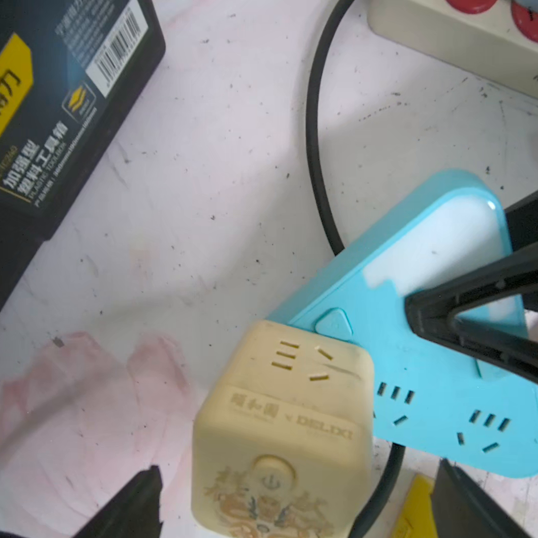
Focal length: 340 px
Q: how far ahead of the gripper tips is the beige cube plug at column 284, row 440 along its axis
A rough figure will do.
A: 0.01 m
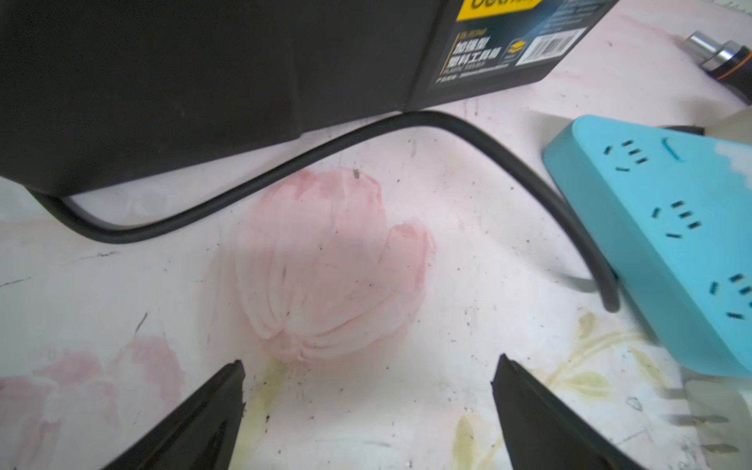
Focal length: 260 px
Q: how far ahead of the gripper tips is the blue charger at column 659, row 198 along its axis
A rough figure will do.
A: 0.08 m
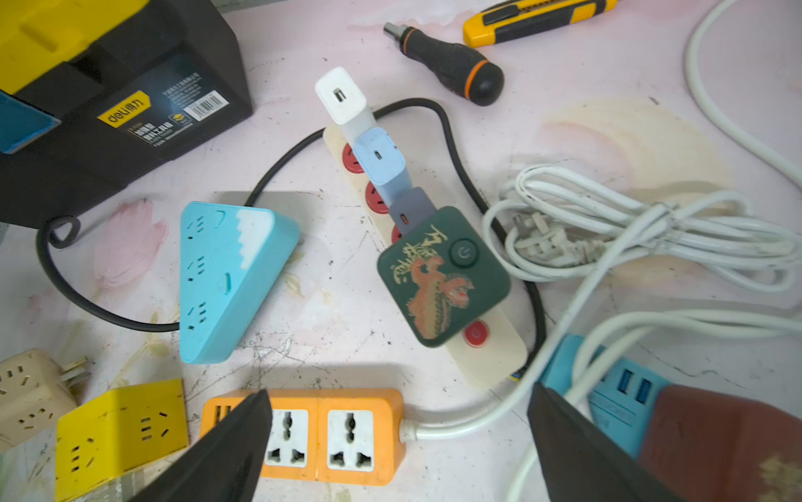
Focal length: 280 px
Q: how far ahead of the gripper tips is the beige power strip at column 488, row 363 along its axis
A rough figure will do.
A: 0.07 m
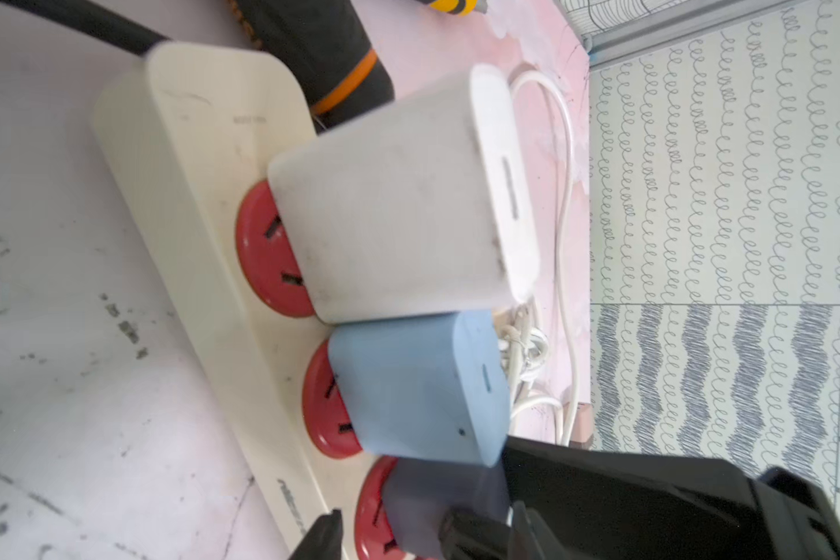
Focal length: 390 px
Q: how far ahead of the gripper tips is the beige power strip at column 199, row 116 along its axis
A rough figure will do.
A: 0.04 m
